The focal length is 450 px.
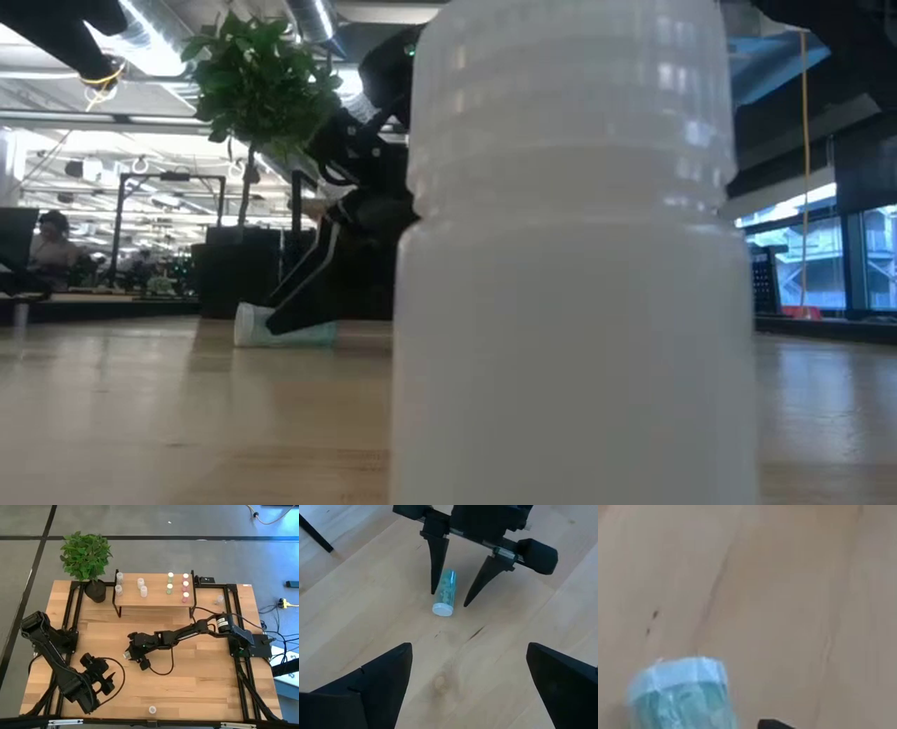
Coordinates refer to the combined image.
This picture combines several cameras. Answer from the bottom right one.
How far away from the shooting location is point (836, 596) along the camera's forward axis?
0.191 m

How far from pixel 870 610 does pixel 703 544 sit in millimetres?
70

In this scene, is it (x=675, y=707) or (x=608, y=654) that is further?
(x=608, y=654)

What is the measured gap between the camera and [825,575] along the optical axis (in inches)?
7.68

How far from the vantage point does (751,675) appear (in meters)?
0.152

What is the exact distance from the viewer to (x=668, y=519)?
0.583 feet

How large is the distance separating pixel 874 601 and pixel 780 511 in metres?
0.054

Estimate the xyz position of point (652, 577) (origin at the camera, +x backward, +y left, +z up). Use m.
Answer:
(-0.158, 0.033, 0.014)

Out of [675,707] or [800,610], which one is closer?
[675,707]

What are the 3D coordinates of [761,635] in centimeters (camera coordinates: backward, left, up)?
(-16.3, -0.4, -0.6)

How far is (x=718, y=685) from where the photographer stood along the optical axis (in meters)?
0.120

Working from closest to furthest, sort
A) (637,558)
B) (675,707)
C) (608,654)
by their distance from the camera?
(675,707) < (608,654) < (637,558)

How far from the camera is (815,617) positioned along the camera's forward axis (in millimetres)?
180

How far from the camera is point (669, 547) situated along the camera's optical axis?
0.557ft

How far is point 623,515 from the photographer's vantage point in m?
0.170

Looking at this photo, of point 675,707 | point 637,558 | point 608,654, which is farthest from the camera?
point 637,558

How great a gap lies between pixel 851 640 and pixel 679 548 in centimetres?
7.2

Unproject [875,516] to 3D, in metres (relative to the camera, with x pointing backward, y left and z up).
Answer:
(-0.232, -0.056, 0.045)

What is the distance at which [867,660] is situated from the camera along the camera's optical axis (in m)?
0.177

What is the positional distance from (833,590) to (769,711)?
6.5cm

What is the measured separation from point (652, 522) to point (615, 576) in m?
0.032

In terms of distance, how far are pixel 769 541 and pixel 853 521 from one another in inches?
1.96
